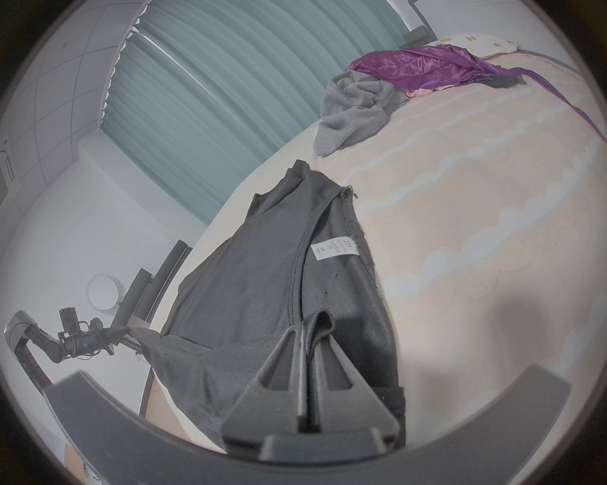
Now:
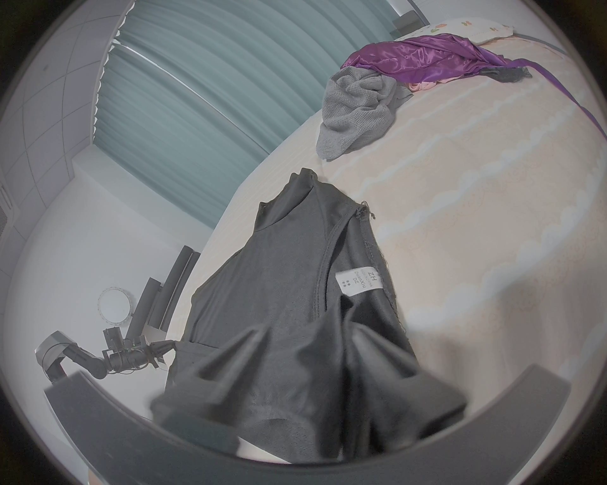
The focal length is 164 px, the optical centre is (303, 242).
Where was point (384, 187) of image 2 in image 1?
[370, 174]
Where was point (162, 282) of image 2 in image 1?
[153, 274]
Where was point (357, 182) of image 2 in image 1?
[345, 171]
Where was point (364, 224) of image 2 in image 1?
[346, 203]
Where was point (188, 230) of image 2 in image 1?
[184, 224]
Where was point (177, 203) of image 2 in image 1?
[175, 196]
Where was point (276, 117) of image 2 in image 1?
[281, 120]
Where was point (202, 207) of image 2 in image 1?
[200, 204]
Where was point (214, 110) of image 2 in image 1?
[221, 109]
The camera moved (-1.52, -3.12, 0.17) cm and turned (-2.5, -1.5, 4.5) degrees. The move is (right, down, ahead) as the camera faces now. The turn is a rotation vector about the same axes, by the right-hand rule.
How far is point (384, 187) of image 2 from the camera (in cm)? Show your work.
Match in image 1: (370, 174)
Lens distortion: too large to triangulate
Estimated depth ~ 16.4 cm
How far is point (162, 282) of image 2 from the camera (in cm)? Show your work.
Match in image 1: (153, 274)
Lens distortion: too large to triangulate
Estimated depth ~ 172.1 cm
